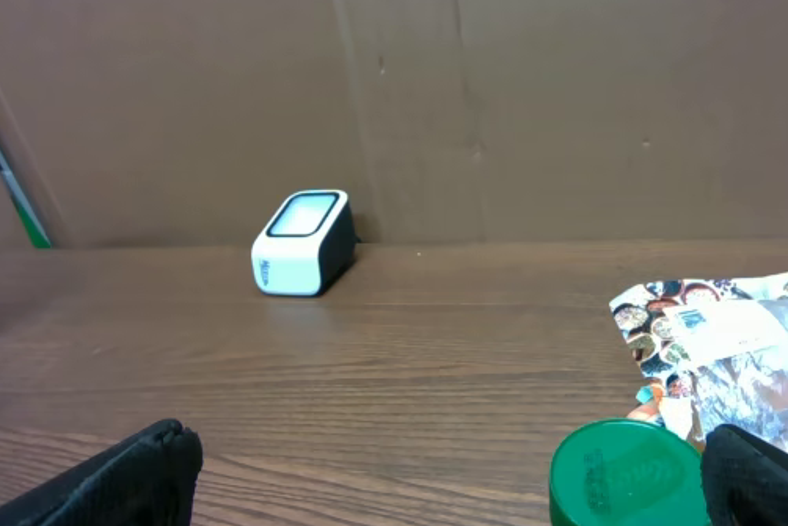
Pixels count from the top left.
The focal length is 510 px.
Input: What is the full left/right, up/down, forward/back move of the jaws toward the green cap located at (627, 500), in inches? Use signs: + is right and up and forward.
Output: [2.5, -3.8, 2.8]
